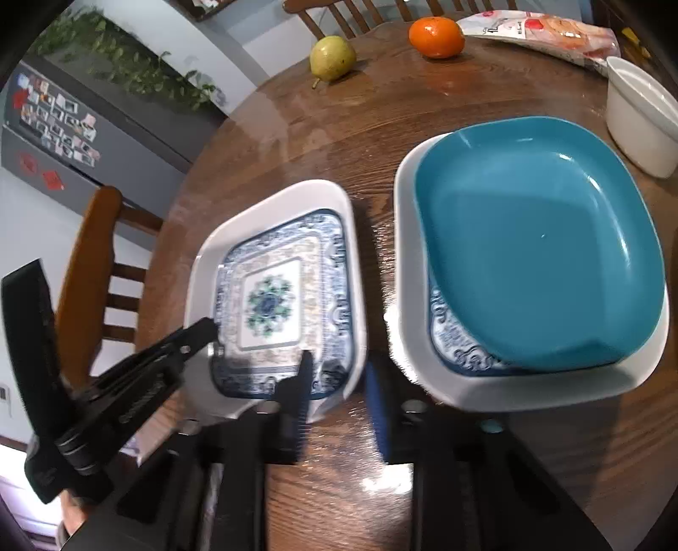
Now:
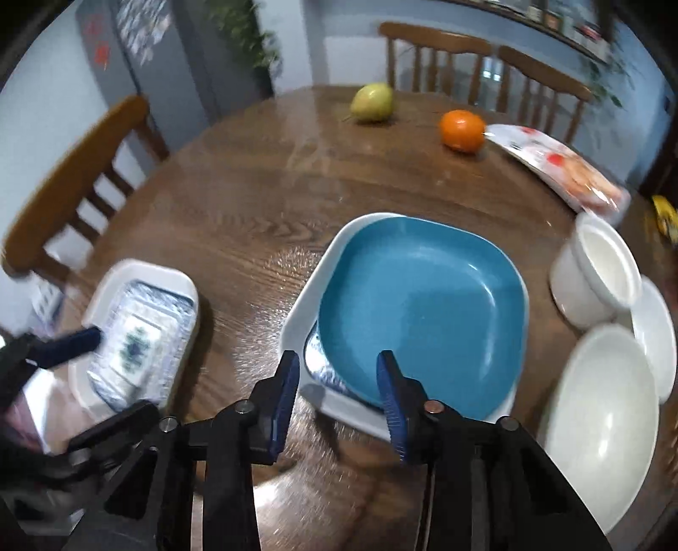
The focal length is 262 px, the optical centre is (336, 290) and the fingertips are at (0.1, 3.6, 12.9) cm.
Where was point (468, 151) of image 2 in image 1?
[453, 54]
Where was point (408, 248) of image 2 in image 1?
[481, 161]
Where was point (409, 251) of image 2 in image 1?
[483, 164]
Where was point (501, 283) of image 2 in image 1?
[590, 158]
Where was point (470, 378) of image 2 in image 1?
[617, 282]
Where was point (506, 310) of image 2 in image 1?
[608, 184]
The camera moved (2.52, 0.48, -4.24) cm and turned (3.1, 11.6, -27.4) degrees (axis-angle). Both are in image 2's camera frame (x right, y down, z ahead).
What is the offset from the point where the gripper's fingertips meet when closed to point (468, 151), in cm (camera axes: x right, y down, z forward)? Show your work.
In image 1: (453, 54)
Lens distortion: too large to triangulate
Estimated depth ≈ 24.1 cm
Right of the camera ≈ 15.0 cm
Down from the camera ≈ -15.8 cm
Offset = (right, down, depth) − fingertips = (15.0, -15.8, 24.1) − (0.1, 3.6, 12.9) = (14.9, -19.4, 11.2) cm
Would closing now pinch that exact spot? no
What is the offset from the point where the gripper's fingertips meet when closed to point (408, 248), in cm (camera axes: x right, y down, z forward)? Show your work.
In image 1: (481, 161)
Lens distortion: too large to triangulate
Estimated depth ≈ 18.1 cm
Right of the camera ≈ 5.1 cm
Down from the camera ≈ -3.0 cm
Offset = (right, down, depth) − fingertips = (5.1, -3.0, 18.1) − (0.1, 3.6, 12.9) = (5.0, -6.6, 5.2) cm
Would closing now pinch that exact spot? no
